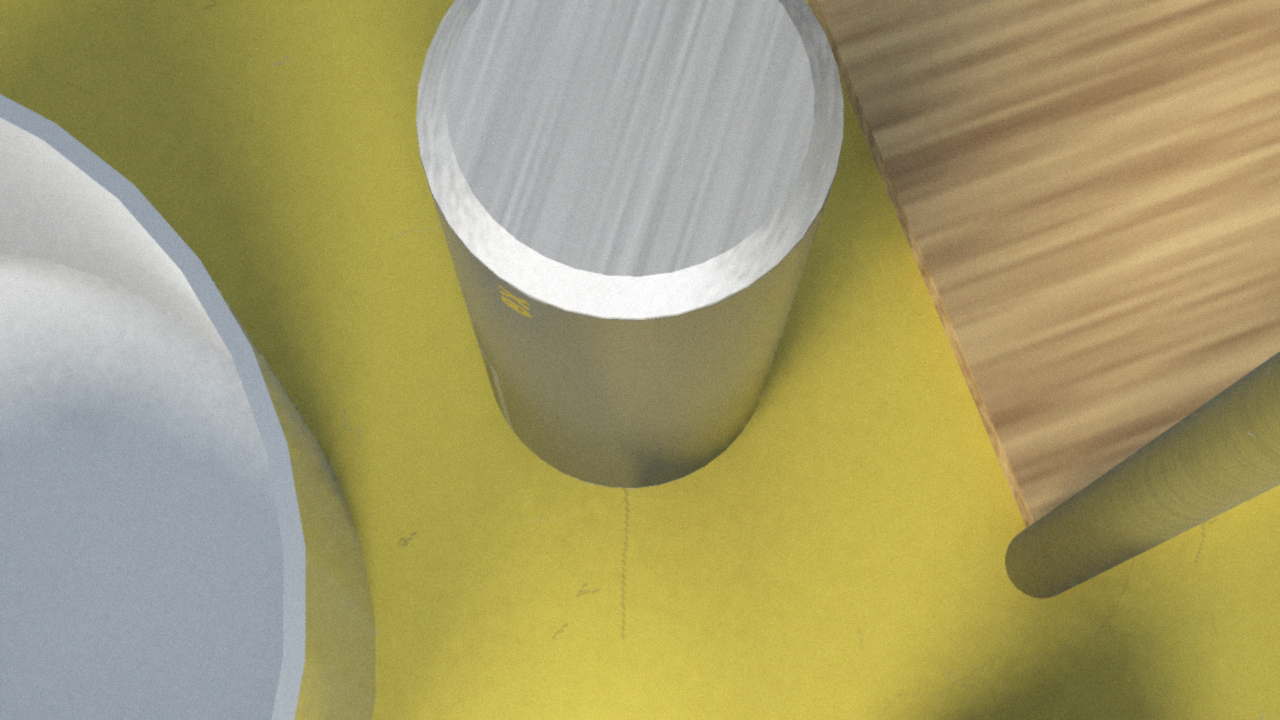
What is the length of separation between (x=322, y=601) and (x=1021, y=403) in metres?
0.143

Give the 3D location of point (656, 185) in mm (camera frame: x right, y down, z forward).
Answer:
(2, -21, 231)

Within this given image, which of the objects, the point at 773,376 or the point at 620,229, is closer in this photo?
the point at 620,229

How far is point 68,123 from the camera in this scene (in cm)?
37.4

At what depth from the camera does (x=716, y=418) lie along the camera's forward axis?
311 mm

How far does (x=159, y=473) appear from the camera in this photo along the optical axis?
0.354 meters

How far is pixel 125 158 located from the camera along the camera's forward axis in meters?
0.372

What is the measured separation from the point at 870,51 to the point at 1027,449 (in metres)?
0.083

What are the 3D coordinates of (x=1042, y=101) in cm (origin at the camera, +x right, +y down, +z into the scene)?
(7.7, -5.0, 36.9)

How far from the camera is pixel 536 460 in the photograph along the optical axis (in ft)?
1.178

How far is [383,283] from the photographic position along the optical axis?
367 millimetres

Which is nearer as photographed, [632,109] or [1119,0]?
[632,109]

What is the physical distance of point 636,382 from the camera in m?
0.266

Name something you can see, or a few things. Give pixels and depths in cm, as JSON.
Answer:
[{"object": "can", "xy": [629, 213], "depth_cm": 23.0}]

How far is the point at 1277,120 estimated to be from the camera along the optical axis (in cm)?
36.8

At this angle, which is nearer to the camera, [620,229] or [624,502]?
[620,229]

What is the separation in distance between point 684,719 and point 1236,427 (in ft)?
0.498

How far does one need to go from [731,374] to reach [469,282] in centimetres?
4.6
